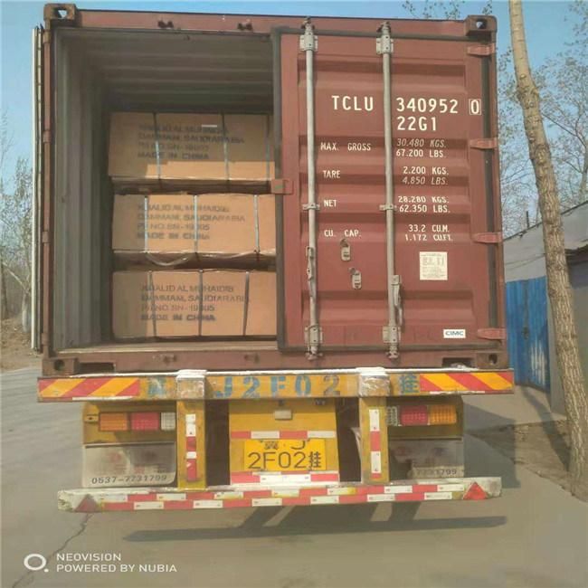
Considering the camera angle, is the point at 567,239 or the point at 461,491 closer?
the point at 461,491

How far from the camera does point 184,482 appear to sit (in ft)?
12.1

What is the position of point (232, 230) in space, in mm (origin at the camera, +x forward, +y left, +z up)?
(4930, 490, 504)

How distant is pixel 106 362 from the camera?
396 cm

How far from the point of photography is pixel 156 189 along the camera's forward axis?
5.14 m

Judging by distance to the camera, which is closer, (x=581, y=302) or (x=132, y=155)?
(x=132, y=155)

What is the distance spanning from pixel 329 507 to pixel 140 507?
1.91m

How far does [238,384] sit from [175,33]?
2.30m

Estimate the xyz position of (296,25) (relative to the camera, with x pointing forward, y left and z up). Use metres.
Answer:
(4.04, -0.01, 1.74)

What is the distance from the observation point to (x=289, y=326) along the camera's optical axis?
4.02m

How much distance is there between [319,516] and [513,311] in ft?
30.5

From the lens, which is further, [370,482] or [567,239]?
[567,239]

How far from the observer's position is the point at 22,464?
6727mm

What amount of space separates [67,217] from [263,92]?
6.48ft

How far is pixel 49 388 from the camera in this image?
147 inches

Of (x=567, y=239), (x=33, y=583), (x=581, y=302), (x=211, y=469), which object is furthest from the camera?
(x=567, y=239)

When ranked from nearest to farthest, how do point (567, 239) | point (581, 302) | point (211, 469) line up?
point (211, 469), point (581, 302), point (567, 239)

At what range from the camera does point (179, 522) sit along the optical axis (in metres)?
4.66

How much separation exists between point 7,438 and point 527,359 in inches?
359

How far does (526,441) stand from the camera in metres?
7.44

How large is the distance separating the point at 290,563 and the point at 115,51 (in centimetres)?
370

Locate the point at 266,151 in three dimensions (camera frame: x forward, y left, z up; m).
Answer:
(5.13, 0.23, 1.17)

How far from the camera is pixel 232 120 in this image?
5145mm
